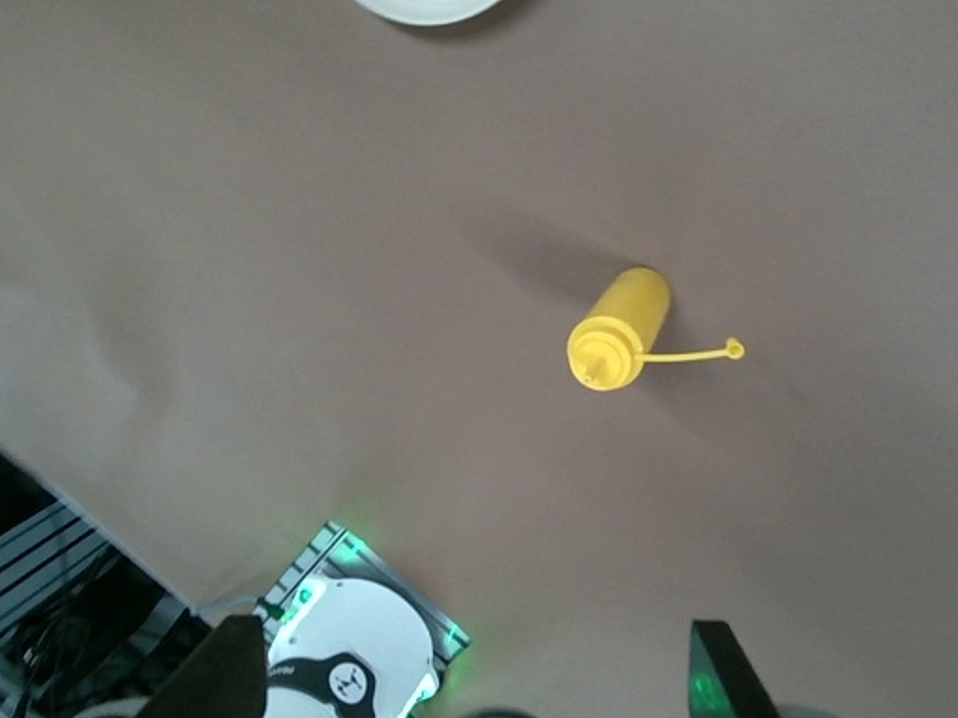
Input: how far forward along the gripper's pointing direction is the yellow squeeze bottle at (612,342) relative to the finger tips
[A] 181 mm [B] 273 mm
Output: [B] 273 mm
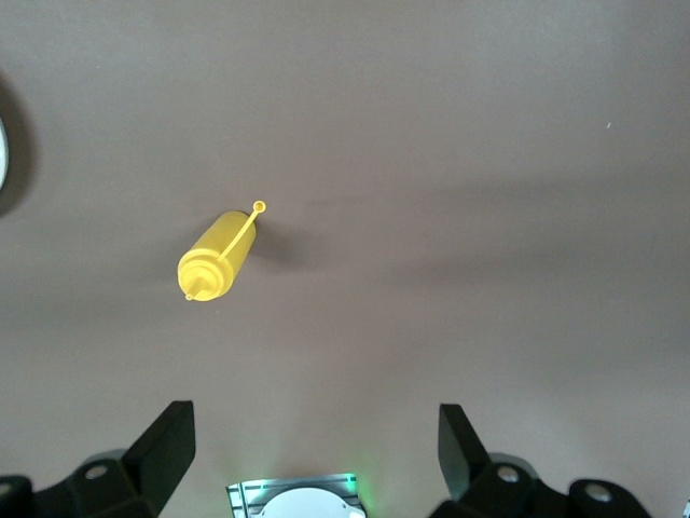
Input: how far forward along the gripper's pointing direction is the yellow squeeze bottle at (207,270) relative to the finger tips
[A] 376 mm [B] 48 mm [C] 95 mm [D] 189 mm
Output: [D] 189 mm
